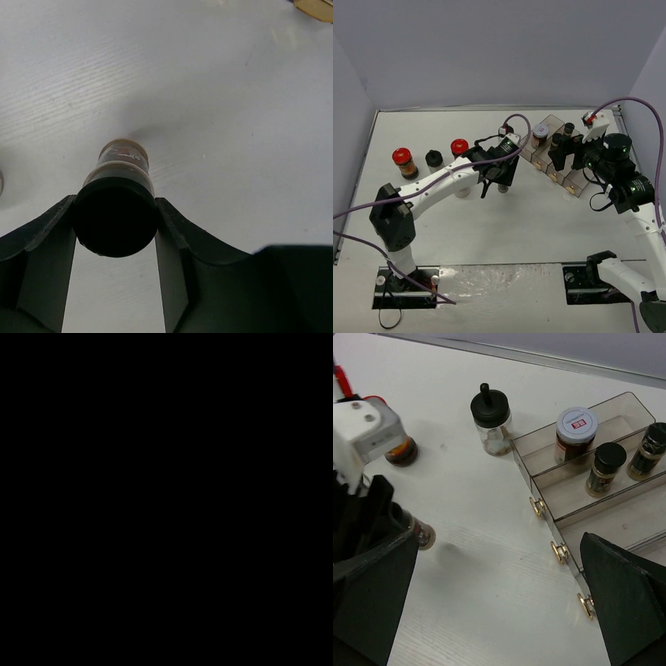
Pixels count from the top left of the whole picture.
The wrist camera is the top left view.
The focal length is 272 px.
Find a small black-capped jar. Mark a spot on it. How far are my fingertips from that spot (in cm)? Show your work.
Where the fingertips would meet: pixel (116, 201), depth ≈ 14.9 cm
Small black-capped jar: pixel (116, 216), depth ≈ 11.9 cm
Forward = object depth − fingertip depth = 11.9 − 14.9 = -3.0 cm
Right of the fingertips ≈ 0.1 cm
Down from the fingertips ≈ 0.3 cm
Distance = √(forward² + right² + down²) = √((-3.0)² + 0.1² + 0.3²) = 3.0 cm
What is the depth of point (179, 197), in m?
0.290
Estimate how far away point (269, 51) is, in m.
0.256
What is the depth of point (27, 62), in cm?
25.4
